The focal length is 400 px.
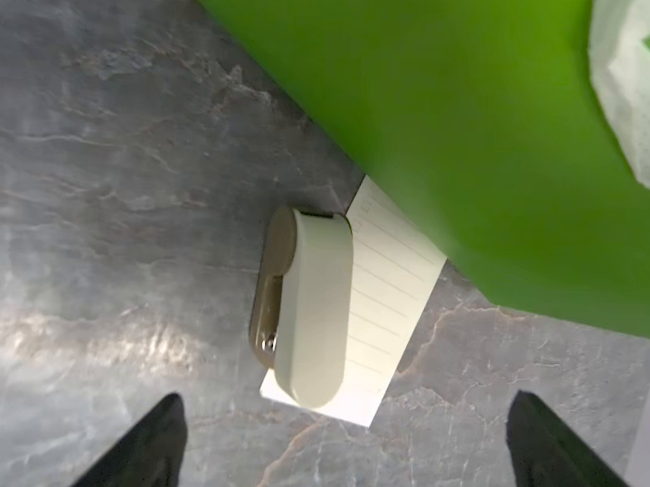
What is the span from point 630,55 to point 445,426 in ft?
0.764

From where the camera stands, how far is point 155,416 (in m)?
0.093

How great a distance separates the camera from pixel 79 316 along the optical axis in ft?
0.484

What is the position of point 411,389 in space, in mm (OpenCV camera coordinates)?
(50, 76, 232)

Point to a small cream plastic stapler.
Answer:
(320, 302)

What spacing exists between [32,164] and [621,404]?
46.1 cm

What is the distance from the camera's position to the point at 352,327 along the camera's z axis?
20.3 centimetres

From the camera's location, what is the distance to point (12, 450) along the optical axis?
0.487ft

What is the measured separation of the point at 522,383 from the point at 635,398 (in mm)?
189

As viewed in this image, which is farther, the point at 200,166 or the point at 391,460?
the point at 391,460

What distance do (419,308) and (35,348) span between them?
0.555ft

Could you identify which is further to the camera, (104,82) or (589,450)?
(104,82)

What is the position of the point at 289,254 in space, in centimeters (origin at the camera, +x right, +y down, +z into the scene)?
(-1.3, 0.3, 15.2)

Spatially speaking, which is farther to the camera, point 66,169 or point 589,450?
point 66,169

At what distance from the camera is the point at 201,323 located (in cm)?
16.8

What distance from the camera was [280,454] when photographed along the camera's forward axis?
7.86 inches

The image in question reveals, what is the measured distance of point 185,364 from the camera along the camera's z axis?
169 millimetres

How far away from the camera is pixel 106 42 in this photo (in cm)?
13.1
